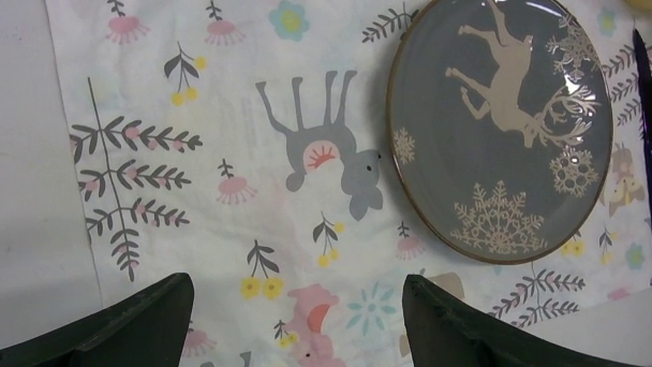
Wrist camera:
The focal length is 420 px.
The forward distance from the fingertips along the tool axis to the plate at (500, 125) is 7.5 inches.
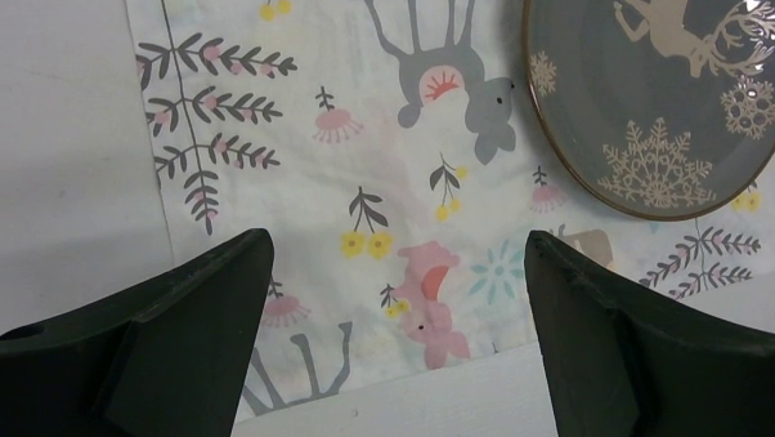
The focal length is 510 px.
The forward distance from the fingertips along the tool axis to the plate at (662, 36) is 7.5 inches.
